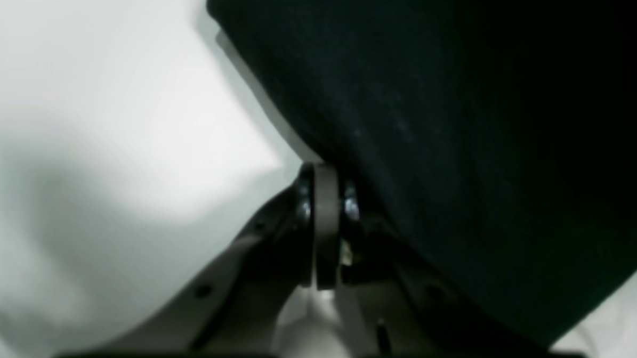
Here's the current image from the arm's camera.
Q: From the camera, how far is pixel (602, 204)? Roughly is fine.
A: ~12 cm.
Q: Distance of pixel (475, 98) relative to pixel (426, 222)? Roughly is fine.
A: ~6 cm.
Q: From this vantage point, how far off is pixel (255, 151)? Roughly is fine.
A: ~13 cm.
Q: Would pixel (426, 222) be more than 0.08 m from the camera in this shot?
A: Yes.
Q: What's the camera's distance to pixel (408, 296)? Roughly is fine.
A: ~6 cm.
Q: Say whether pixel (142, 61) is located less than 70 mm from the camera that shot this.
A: No.
